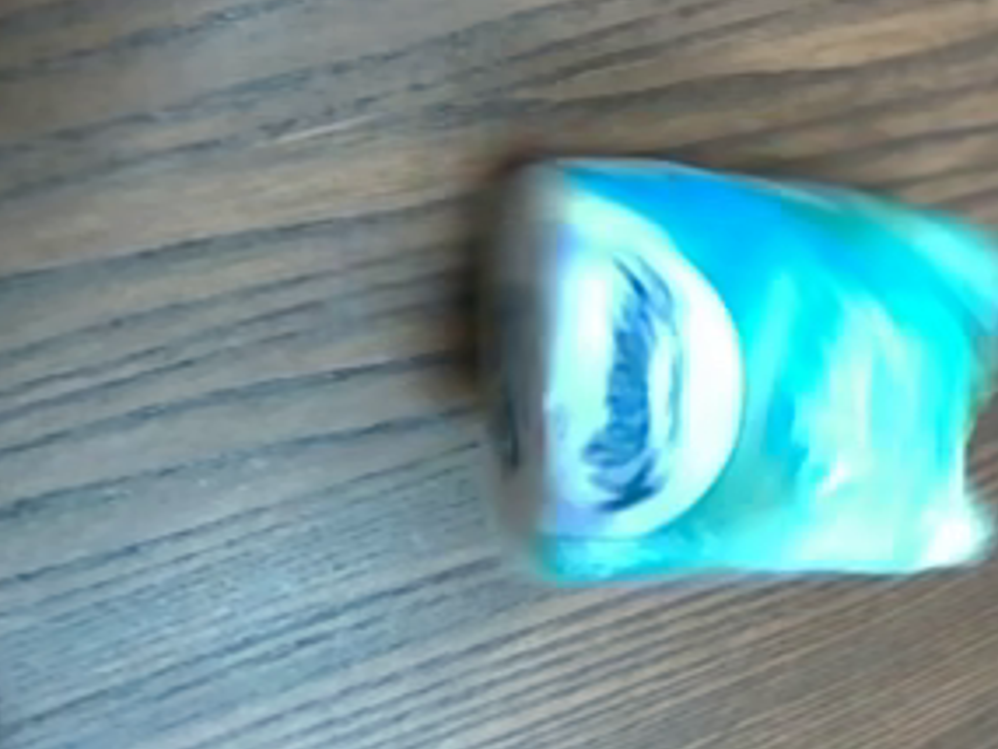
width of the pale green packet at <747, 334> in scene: 3.1 inches.
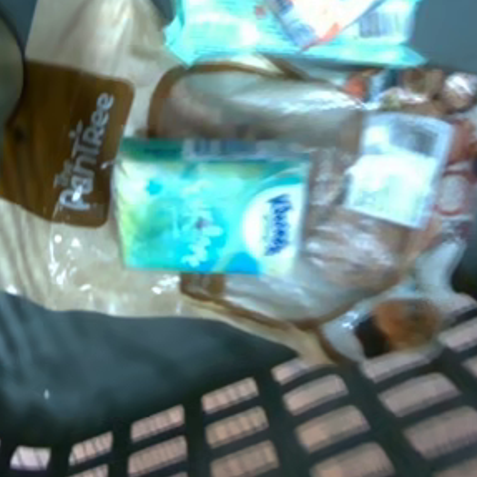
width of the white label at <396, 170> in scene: 1.4 inches.
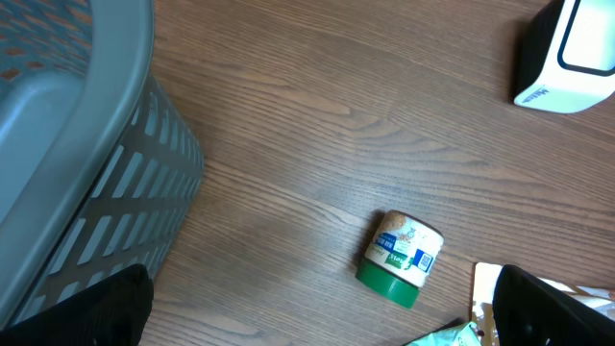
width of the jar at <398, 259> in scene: 2.4 inches.
